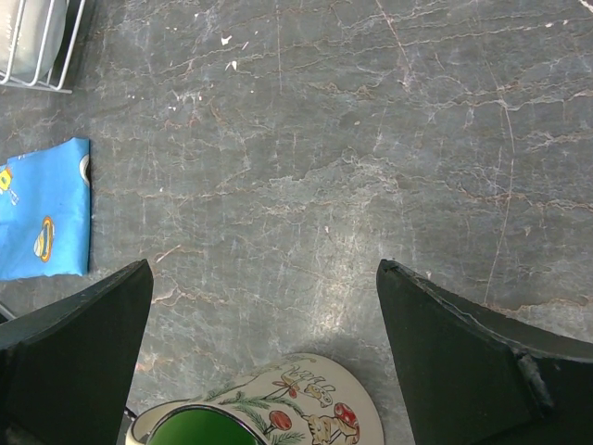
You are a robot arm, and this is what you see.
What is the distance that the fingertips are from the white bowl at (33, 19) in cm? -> 40cm
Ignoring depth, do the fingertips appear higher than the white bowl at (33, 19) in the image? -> no
